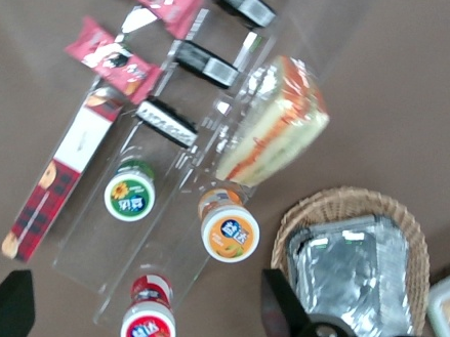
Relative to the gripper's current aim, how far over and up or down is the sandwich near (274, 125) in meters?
It needs 0.097 m right and 0.038 m up.

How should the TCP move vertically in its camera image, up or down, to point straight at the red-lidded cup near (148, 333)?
Head down to aim at the red-lidded cup near (148, 333).

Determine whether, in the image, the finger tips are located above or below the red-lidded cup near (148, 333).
In the image, the finger tips are above the red-lidded cup near (148, 333).

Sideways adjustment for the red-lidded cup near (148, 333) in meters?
Approximately 0.019 m left.

